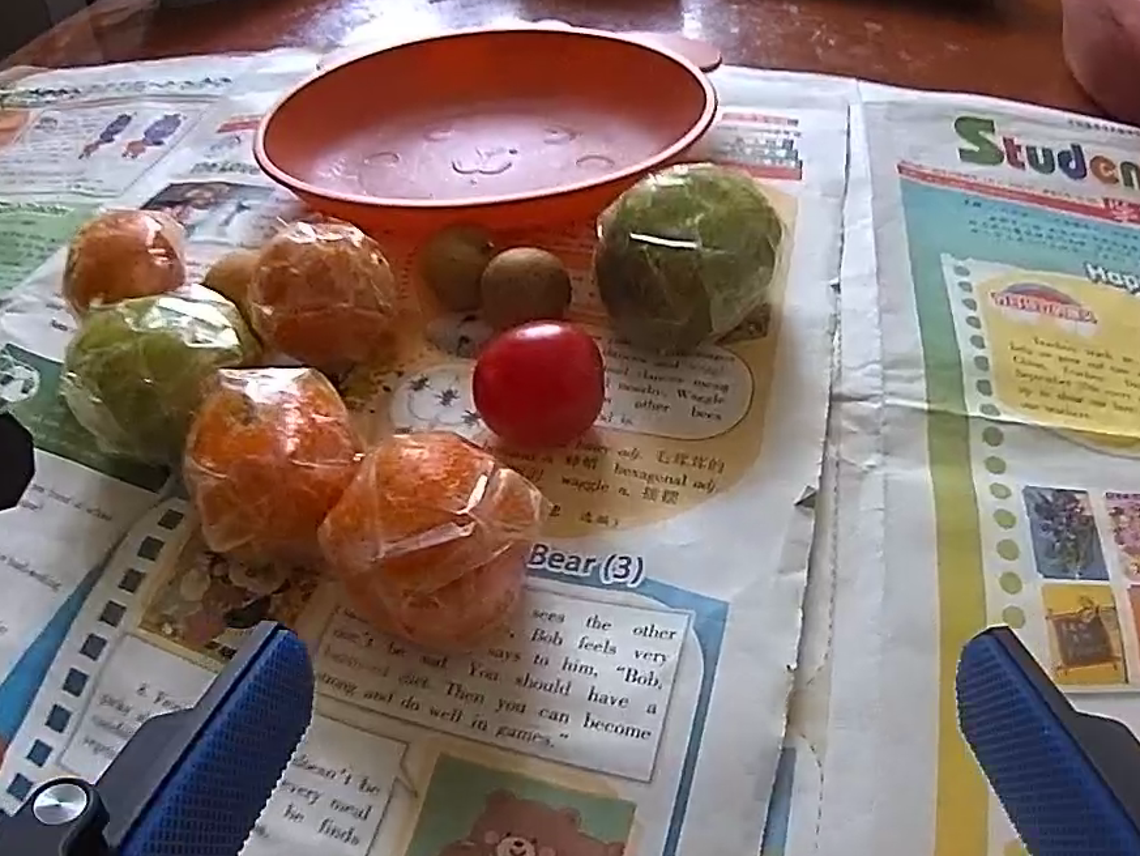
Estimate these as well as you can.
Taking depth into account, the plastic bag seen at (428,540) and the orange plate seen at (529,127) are 200 millimeters apart.
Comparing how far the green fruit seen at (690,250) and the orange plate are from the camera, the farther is the orange plate.
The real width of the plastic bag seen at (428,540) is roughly 37 millimeters.
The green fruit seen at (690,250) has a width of 49 millimeters.
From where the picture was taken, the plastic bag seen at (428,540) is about 130 millimeters away.
